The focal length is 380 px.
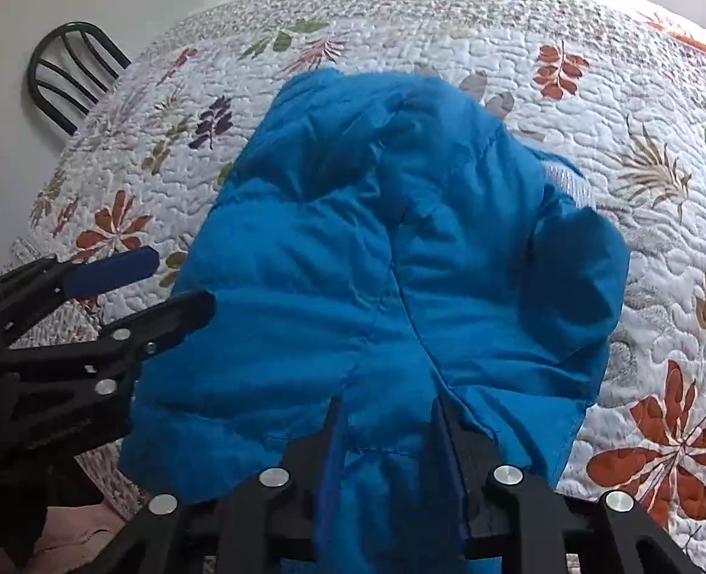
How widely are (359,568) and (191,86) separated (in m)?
0.589

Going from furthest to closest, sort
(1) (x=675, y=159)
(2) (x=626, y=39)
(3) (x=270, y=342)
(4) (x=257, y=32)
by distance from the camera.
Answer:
(4) (x=257, y=32) → (2) (x=626, y=39) → (1) (x=675, y=159) → (3) (x=270, y=342)

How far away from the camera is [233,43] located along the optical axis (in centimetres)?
48.5

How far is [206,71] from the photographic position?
470 mm

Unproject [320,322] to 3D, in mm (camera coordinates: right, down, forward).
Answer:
(-13, 14, 153)

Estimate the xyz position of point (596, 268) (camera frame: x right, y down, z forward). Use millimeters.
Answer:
(95, -9, 125)

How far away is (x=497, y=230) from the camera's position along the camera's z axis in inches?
5.88

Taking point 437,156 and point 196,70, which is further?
point 196,70

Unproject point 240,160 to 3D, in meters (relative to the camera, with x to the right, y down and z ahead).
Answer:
(-0.078, -0.087, 0.240)

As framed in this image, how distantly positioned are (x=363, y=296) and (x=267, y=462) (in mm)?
78

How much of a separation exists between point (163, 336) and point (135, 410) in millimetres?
64

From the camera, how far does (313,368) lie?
14.4 centimetres

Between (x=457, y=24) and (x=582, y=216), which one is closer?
(x=582, y=216)

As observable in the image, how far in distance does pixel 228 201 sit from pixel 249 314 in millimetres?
97

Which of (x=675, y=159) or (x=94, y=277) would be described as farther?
(x=675, y=159)

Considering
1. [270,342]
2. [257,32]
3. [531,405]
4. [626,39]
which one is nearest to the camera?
[531,405]

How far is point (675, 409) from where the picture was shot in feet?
0.588

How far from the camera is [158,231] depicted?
1.140 ft

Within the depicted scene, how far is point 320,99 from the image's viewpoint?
0.725 feet

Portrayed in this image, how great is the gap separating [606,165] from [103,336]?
32.9cm

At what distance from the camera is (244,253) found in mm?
181

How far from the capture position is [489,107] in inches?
11.13

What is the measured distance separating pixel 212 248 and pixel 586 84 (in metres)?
0.349
